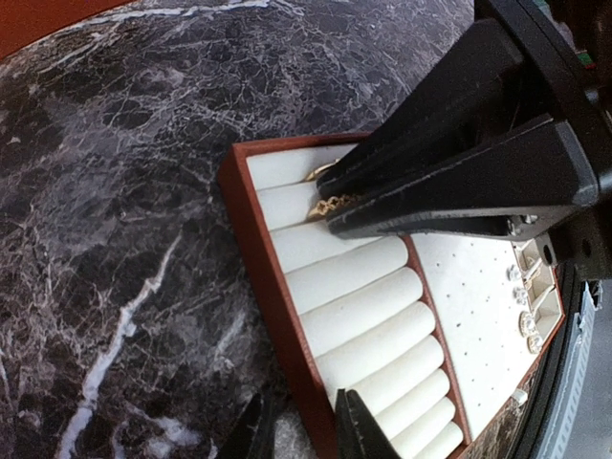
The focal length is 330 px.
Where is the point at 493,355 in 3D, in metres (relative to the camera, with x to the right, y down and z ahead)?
(0.098, 0.062, 0.136)

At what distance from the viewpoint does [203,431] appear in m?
0.095

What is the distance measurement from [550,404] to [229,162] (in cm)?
30.9

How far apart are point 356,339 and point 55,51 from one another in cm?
17.3

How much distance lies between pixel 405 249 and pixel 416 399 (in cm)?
6.0

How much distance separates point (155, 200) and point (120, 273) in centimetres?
2.9

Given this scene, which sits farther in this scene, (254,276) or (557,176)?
(254,276)

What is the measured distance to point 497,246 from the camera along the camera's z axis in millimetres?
157

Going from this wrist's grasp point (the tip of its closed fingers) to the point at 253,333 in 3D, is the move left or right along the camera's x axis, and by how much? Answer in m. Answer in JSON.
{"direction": "left", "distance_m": 0.018}

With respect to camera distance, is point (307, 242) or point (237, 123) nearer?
point (307, 242)

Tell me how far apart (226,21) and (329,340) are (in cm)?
16.2

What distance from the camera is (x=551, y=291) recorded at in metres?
0.189

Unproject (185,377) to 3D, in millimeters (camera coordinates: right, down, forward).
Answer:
(-38, 49, 99)

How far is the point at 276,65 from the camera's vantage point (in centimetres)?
15.4

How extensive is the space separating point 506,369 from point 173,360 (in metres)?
0.159

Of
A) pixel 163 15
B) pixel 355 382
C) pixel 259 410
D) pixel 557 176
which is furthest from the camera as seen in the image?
pixel 163 15

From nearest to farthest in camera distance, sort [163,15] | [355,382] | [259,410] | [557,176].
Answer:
[557,176] → [259,410] → [355,382] → [163,15]

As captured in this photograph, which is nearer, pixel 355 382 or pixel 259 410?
pixel 259 410

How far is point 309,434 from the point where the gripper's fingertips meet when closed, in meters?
0.027

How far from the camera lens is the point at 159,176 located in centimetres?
11.3

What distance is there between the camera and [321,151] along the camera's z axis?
123 mm

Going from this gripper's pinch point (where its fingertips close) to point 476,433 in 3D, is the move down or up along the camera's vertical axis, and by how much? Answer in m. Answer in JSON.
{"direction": "down", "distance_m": 0.041}

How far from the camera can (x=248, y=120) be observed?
0.137m

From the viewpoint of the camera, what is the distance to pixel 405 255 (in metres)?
0.126

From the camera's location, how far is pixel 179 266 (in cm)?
10.9

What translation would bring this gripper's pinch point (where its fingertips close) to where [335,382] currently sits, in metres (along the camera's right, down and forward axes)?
(0.010, -0.005, 0.006)

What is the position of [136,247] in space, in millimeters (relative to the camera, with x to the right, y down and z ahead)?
(-55, 6, 103)
